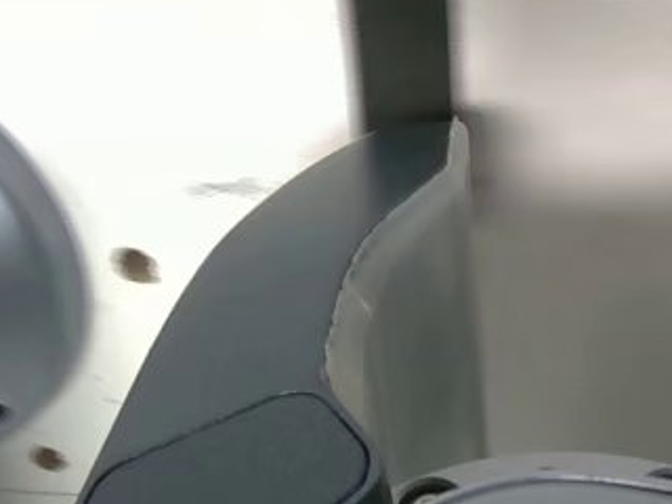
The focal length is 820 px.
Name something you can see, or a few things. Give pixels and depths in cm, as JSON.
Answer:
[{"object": "thin black strip", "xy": [400, 3], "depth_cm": 14.2}]

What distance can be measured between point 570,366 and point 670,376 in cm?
2.2

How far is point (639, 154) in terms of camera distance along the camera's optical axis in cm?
14.6

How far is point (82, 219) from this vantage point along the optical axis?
18.1 cm

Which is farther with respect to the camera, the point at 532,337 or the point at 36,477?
the point at 36,477

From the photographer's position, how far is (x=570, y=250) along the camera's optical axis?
0.525 ft

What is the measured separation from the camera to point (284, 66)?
6.03 inches

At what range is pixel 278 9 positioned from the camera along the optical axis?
0.15 m

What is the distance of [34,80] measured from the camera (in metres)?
0.17

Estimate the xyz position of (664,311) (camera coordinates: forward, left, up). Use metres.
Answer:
(0.162, -0.068, -0.013)

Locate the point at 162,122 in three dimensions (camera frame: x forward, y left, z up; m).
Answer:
(0.165, 0.033, 0.025)

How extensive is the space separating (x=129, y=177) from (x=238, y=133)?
2.6 centimetres

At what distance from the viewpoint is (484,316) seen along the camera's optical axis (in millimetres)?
172

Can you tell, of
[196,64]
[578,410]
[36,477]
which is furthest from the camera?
[36,477]

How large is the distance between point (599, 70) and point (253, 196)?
73 millimetres

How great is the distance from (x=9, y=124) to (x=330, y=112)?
0.215 feet

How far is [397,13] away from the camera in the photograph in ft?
0.47

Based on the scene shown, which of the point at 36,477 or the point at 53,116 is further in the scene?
the point at 36,477
